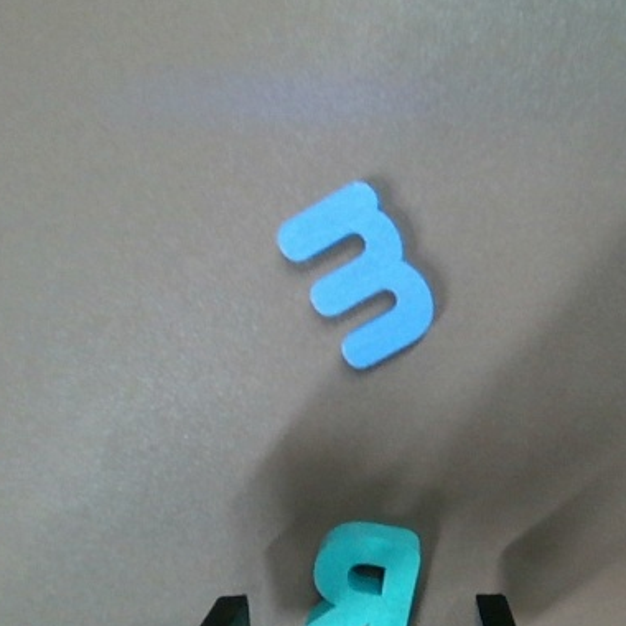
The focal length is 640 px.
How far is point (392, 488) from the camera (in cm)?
16.3
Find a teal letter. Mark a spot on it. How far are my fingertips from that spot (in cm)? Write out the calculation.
Where the fingertips would meet: pixel (361, 620), depth ~ 16.4 cm
Teal letter: pixel (361, 600), depth ~ 16.2 cm
Ahead = object depth - fingertip depth = 16.2 - 16.4 = -0.2 cm
Right of the fingertips ~ 0.0 cm
Down from the fingertips ~ -0.6 cm
Total distance = sqrt(ahead**2 + right**2 + down**2) = sqrt((-0.2)**2 + 0.0**2 + (-0.6)**2) = 0.6 cm
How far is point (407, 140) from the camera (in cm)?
14.3
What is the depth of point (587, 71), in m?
0.14
